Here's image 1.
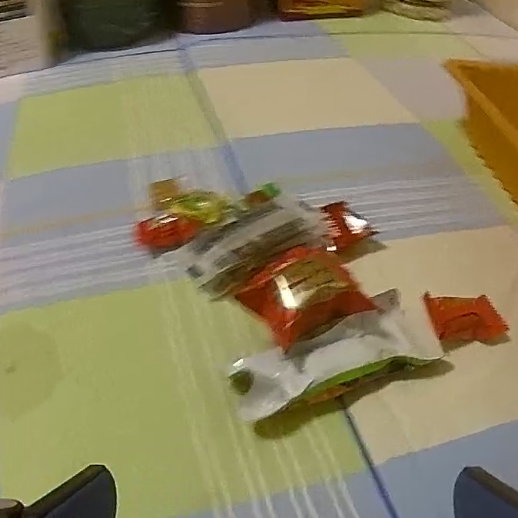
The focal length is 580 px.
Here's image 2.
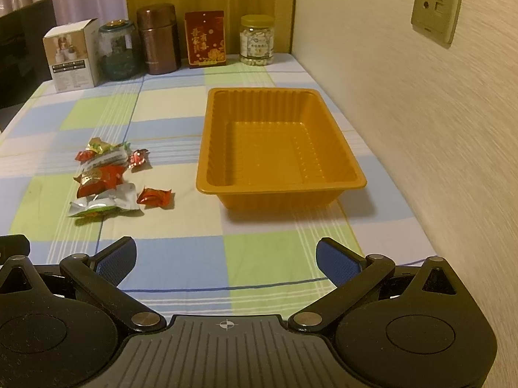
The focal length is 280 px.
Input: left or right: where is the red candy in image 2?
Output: left
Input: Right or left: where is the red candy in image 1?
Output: right
